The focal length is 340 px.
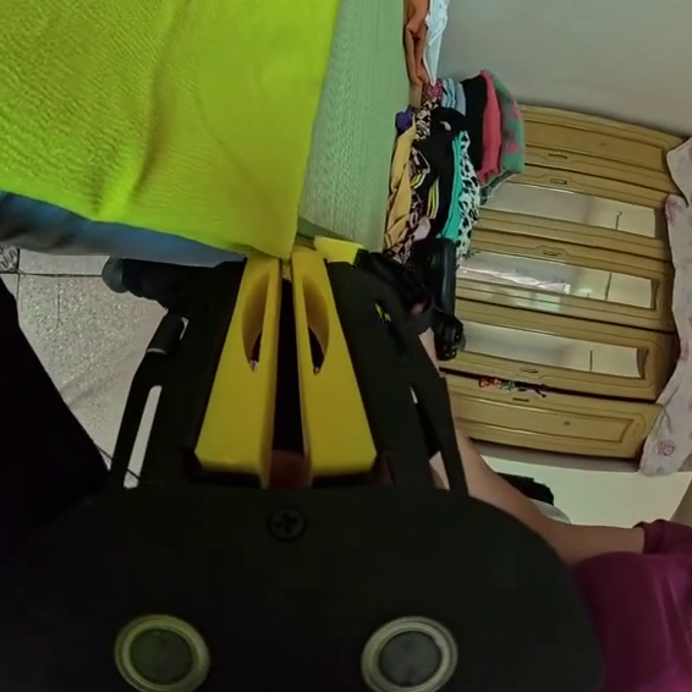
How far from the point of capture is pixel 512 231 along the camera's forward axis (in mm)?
1709

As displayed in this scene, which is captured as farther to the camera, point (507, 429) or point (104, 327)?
point (507, 429)

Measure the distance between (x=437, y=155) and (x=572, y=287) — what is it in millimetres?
1363

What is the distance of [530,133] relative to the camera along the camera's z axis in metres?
1.553

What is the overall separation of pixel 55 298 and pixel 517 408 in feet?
6.865

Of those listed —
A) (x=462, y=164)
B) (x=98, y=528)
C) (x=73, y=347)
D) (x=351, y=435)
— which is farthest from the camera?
(x=462, y=164)

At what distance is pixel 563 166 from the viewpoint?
1.529m

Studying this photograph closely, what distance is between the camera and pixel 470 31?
1.026m

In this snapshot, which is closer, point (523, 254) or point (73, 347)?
point (73, 347)

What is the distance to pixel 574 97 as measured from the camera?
1.353 metres

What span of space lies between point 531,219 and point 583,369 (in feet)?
2.894

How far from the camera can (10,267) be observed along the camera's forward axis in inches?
17.35

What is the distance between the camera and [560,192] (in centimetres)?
157.8

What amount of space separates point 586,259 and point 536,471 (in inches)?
45.96

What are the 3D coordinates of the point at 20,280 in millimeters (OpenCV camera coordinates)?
(-643, -93, 470)

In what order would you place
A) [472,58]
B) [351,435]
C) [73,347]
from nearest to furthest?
[351,435] → [73,347] → [472,58]

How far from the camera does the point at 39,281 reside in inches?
20.11

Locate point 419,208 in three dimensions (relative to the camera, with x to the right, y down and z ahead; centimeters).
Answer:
(18.5, -31.8, 76.6)

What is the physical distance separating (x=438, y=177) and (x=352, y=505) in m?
0.870

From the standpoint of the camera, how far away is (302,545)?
0.053 meters

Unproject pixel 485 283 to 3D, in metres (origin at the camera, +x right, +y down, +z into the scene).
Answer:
(0.785, -0.317, 1.819)

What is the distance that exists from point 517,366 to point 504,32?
163.3 centimetres

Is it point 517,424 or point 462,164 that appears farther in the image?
point 517,424
